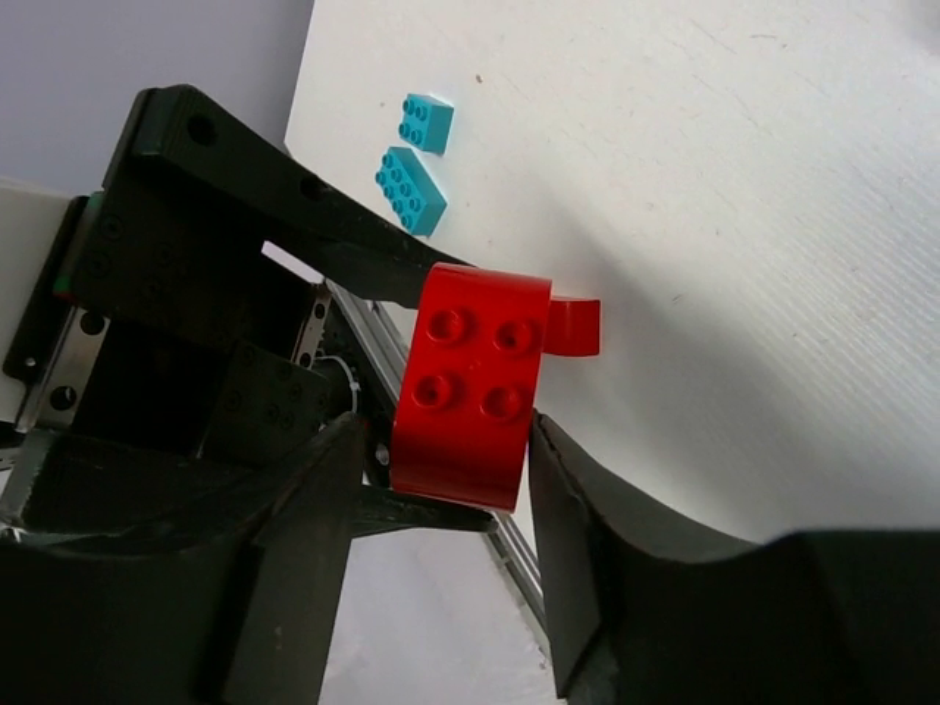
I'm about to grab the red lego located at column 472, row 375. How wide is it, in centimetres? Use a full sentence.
The breadth of the red lego located at column 472, row 375 is about 3 centimetres.
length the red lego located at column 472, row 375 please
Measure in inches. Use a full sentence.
Judging from the image, the red lego located at column 472, row 375 is about 2 inches long.
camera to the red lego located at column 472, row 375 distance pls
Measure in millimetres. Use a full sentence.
In this image, the depth of the red lego located at column 472, row 375 is roughly 136 millimetres.
